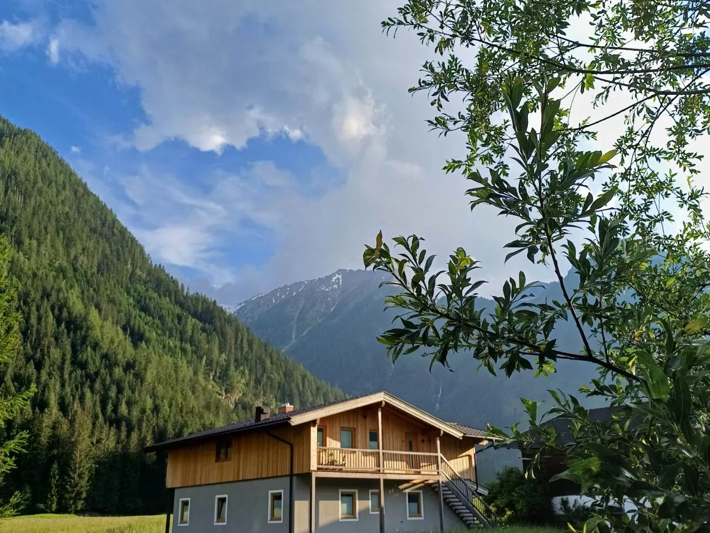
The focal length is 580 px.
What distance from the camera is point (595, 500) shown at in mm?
2356

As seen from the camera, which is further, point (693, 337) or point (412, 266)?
point (693, 337)

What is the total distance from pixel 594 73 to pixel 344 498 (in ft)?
73.2

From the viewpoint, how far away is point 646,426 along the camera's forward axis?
2031 millimetres

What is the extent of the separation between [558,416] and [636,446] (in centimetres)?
41

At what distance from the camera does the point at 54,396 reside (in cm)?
6883

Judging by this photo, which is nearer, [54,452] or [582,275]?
[582,275]

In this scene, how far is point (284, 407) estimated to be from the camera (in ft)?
88.7

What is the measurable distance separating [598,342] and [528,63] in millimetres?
2289

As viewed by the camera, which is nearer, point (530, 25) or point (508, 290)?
point (508, 290)

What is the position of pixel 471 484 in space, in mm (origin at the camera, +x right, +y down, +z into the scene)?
(5665, 10505, 27776)

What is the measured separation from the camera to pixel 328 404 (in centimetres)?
2342

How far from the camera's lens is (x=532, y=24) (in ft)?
13.7

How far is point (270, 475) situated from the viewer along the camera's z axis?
907 inches

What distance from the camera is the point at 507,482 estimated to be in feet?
81.9

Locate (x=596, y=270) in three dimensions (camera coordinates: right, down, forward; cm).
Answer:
(86, 2, 205)

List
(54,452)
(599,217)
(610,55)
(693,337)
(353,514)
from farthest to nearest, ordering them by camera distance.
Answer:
(54,452)
(353,514)
(610,55)
(693,337)
(599,217)

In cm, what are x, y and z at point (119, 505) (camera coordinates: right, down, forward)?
(-2282, 2322, 5665)

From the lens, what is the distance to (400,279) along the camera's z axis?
2194mm

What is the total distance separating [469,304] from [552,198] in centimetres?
49

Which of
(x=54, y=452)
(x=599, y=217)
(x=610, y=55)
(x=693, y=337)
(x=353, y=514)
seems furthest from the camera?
(x=54, y=452)

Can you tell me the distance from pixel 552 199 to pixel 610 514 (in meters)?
1.13

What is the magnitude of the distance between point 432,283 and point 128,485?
6528 centimetres
